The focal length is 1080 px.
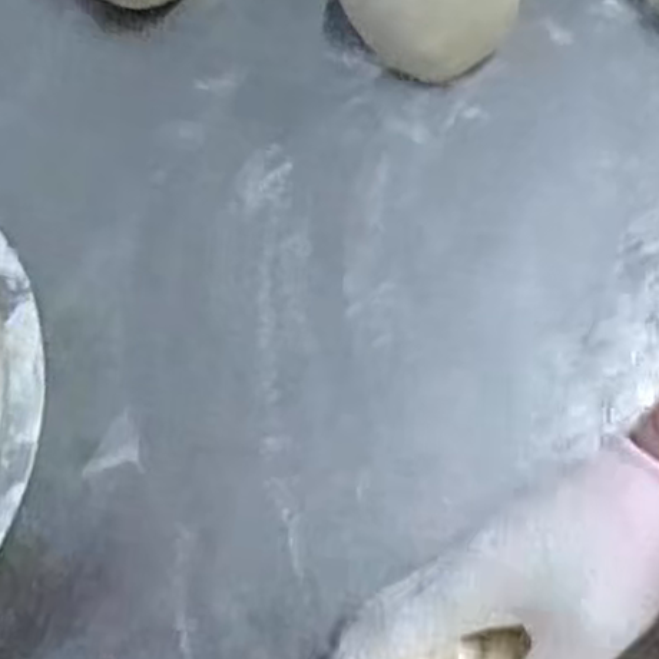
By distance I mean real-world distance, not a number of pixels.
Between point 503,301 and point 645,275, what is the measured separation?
7.9 cm

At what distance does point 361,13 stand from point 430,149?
0.091m

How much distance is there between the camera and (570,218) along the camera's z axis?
0.591 metres

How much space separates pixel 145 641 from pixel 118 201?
0.771 feet

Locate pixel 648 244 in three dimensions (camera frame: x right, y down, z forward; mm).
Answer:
(176, -47, 580)

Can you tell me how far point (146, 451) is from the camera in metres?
0.561

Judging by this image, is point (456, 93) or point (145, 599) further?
point (456, 93)

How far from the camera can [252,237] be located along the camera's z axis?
0.603 metres

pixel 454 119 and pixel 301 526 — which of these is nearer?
pixel 301 526

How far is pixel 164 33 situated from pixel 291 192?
13.8cm

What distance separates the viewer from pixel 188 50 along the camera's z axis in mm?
652

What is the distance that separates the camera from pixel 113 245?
0.605m

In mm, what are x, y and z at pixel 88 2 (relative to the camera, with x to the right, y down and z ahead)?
(-144, -198, 661)

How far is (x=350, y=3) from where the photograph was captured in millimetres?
624

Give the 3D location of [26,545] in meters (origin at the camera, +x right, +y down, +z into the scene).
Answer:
(-0.143, 0.102, 0.547)

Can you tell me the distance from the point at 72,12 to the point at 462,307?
0.300 meters

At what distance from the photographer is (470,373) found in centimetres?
56.7

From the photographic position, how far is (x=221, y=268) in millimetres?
600

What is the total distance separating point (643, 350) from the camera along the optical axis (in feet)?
1.847

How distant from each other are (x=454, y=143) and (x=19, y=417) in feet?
0.923

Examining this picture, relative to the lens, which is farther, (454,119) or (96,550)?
(454,119)
